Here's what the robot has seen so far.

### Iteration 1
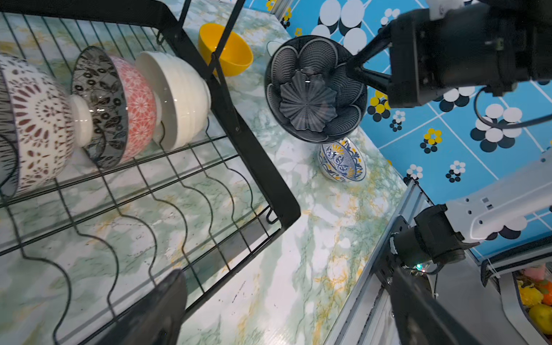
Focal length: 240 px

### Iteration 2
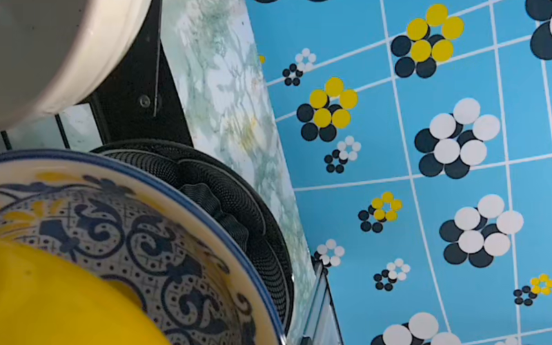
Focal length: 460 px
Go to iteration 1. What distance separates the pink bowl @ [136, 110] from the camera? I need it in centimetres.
Around 23.4 cm.


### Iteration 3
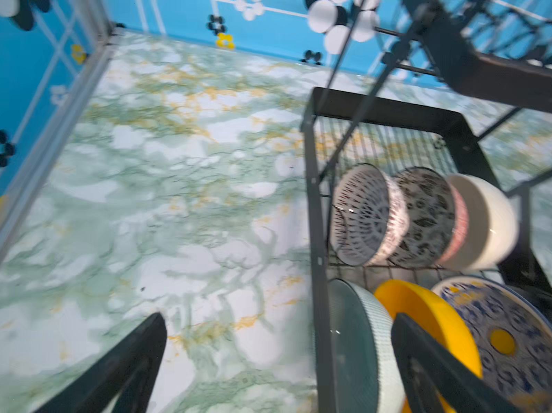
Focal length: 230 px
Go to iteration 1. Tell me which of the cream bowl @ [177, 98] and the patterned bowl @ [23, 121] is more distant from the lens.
The cream bowl is the more distant one.

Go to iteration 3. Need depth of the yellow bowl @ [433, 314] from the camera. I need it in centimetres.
Close to 20.4 cm.

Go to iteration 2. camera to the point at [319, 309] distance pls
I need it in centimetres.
73.4 cm.

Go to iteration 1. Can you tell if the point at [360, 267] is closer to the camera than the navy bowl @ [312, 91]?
no

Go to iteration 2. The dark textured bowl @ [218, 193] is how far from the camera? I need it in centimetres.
It's roughly 19.2 cm from the lens.

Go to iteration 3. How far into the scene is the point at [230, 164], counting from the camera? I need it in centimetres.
Roughly 35.4 cm.

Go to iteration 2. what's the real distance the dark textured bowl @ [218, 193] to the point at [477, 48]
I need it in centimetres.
The distance is about 61.7 cm.

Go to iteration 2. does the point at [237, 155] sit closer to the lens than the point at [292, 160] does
yes

